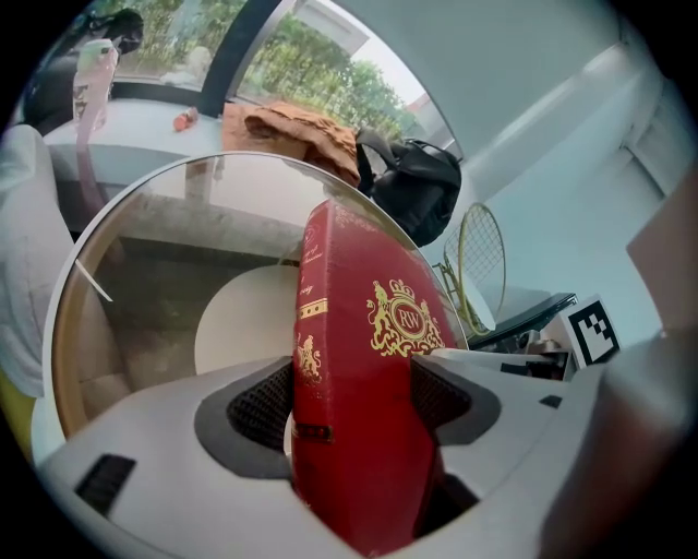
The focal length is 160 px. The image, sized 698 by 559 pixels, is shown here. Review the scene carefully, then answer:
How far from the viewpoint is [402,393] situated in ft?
0.331

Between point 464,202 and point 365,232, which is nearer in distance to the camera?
point 365,232

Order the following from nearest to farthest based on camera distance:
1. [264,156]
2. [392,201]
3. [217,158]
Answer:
[217,158], [264,156], [392,201]

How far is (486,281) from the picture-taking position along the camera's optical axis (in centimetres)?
77.1

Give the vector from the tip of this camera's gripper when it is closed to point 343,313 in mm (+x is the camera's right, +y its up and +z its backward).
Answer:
(-13, 29, 3)

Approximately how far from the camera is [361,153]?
0.451 m

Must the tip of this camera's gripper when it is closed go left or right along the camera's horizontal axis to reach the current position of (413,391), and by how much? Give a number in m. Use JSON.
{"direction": "right", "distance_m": 0.038}

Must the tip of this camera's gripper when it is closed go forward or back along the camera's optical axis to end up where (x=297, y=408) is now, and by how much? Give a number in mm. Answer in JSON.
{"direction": "back", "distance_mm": 28}

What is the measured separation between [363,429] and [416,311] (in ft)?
0.338

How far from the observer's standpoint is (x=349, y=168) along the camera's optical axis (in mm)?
345

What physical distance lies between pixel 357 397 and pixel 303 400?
32mm

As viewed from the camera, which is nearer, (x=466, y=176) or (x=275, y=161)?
(x=275, y=161)

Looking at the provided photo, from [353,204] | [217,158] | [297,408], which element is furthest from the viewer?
[353,204]

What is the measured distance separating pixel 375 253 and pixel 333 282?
0.058 m

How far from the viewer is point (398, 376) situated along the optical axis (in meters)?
0.106

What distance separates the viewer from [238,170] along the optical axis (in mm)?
180

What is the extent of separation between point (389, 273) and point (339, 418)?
0.118 meters

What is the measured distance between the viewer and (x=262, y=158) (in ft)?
0.679

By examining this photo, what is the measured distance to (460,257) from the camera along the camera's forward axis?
1.431 ft

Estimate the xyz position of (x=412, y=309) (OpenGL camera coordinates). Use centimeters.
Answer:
(5.7, -3.0, -14.3)

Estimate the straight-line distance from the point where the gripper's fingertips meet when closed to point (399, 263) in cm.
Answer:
10.0

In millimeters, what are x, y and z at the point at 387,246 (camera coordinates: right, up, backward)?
(41, 33, -175)

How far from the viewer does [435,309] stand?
0.556 ft

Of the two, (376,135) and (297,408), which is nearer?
(297,408)

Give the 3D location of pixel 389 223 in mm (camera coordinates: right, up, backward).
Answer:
(103, 139, -413)

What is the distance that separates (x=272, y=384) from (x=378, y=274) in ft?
0.365
